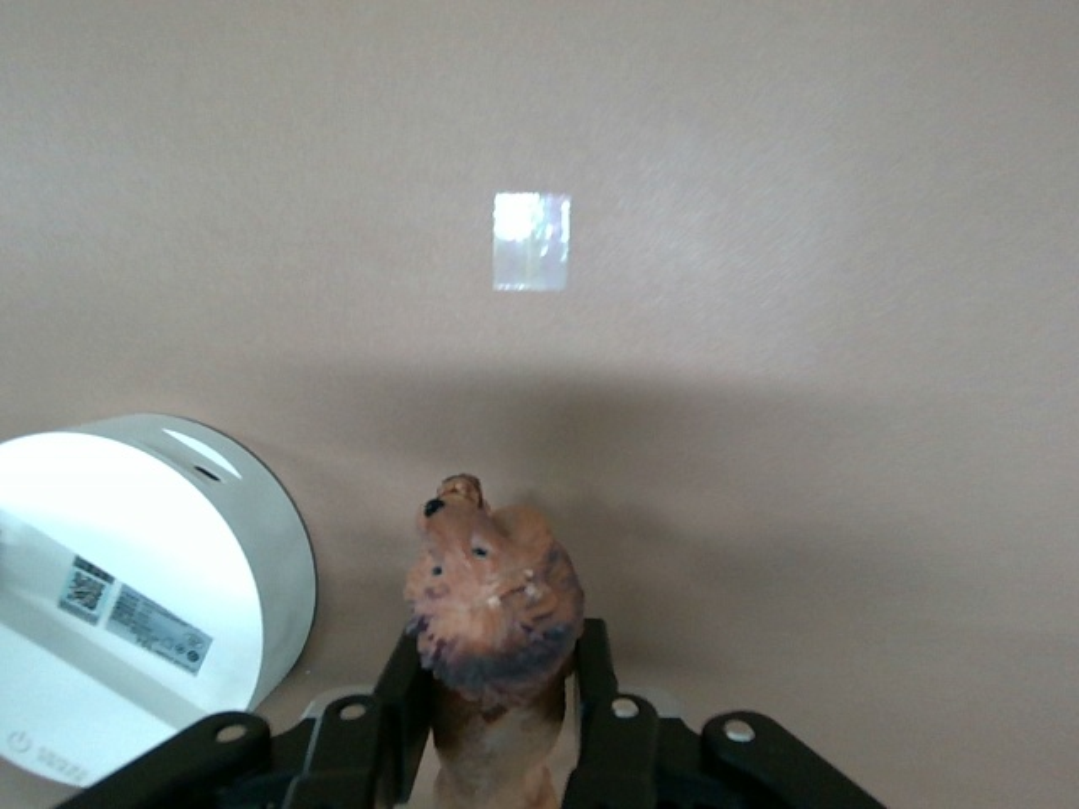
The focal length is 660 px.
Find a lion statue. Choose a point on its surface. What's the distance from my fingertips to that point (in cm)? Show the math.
Where the fingertips would meet: at (503, 658), depth ~ 16.4 cm
Lion statue: at (494, 589), depth ~ 11.2 cm
Ahead = object depth - fingertip depth = 11.2 - 16.4 = -5.2 cm
Right of the fingertips ~ 0.2 cm
Down from the fingertips ~ -3.2 cm
Distance = sqrt(ahead**2 + right**2 + down**2) = sqrt((-5.2)**2 + 0.2**2 + (-3.2)**2) = 6.1 cm
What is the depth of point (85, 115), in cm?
21.3
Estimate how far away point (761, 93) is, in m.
0.193
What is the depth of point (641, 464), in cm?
21.2
